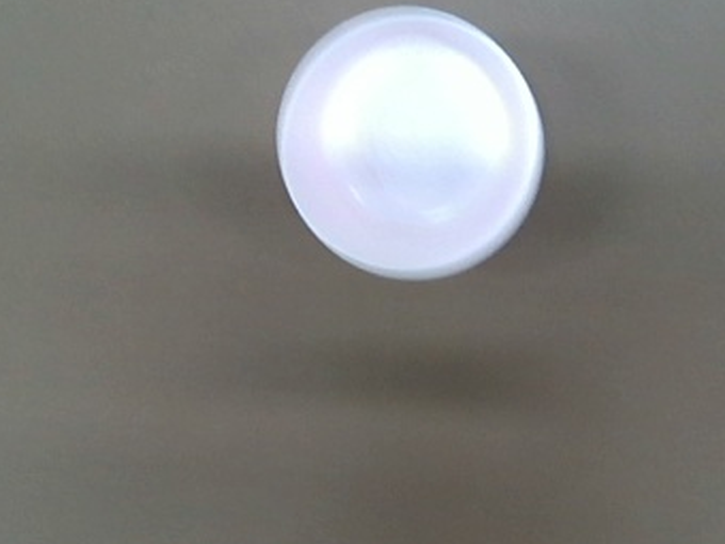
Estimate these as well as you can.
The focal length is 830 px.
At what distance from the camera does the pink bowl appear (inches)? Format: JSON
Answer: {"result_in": 16.4}
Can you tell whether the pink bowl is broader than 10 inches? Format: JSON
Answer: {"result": false}
